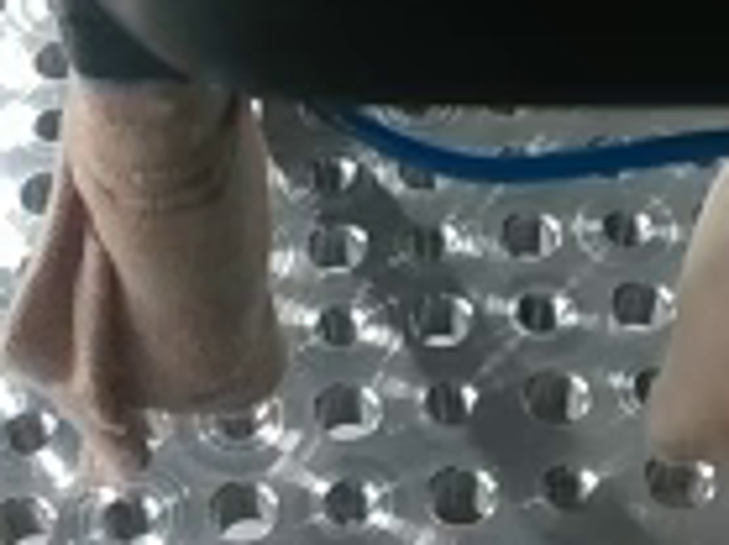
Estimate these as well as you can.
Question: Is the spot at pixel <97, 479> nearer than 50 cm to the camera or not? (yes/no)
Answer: Yes.

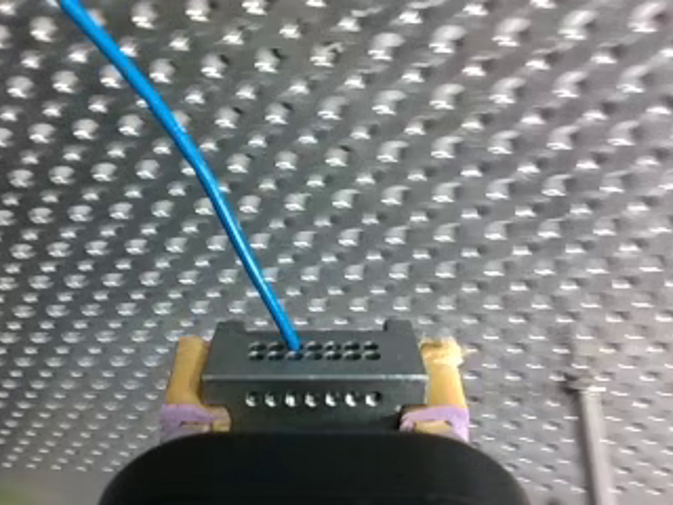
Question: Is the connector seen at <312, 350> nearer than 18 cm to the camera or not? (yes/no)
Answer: Yes.

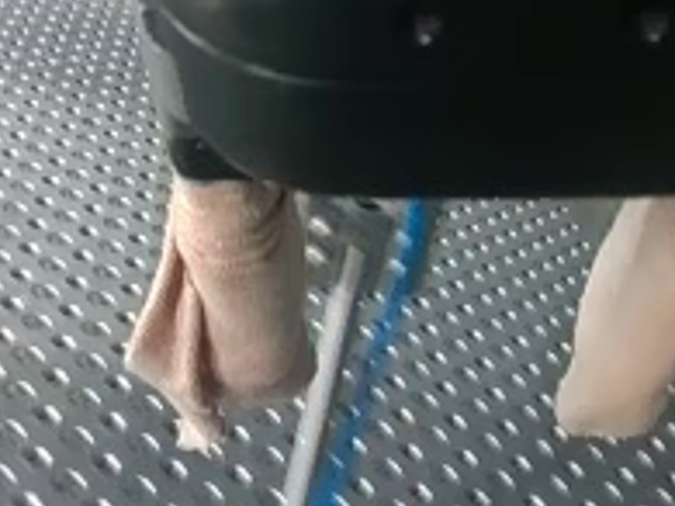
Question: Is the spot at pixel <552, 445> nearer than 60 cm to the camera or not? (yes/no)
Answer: Yes.

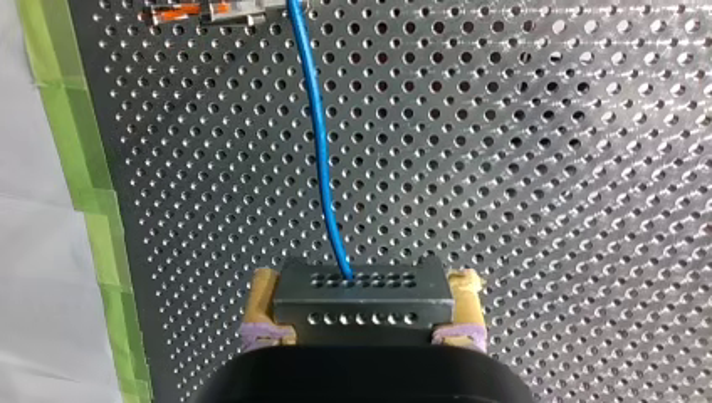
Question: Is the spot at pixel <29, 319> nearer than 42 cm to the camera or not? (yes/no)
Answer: No.

